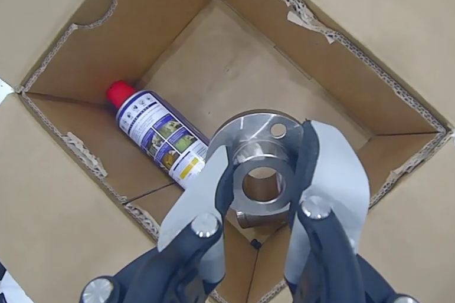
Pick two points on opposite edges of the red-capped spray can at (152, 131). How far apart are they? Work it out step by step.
Physical span ~ 6.3 cm
Opposite edges: (138, 147), (174, 109)
Span in the image = sqrt((174 - 138)**2 + (147 - 109)**2) = 52 px
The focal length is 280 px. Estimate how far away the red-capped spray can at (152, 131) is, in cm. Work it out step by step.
Distance = focal length * physical span / span in the image = 280 * 6.3 / 52 = 33.9 cm
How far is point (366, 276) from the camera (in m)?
0.08
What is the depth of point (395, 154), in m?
0.26
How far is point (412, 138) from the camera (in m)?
0.25
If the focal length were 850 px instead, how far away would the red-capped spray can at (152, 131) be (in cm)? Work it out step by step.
Distance = focal length * physical span / span in the image = 850 * 6.3 / 52 = 103.0 cm
